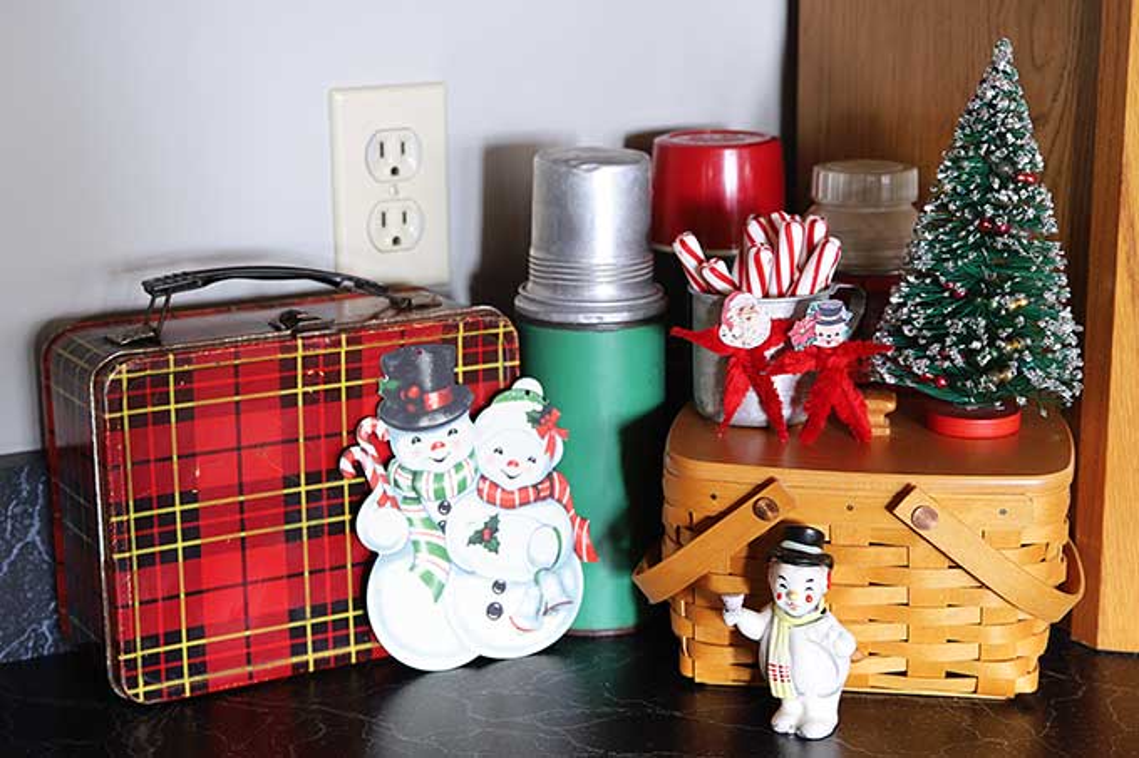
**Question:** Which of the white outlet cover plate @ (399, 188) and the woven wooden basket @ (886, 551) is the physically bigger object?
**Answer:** woven wooden basket

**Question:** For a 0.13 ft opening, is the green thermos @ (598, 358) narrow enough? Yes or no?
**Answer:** no

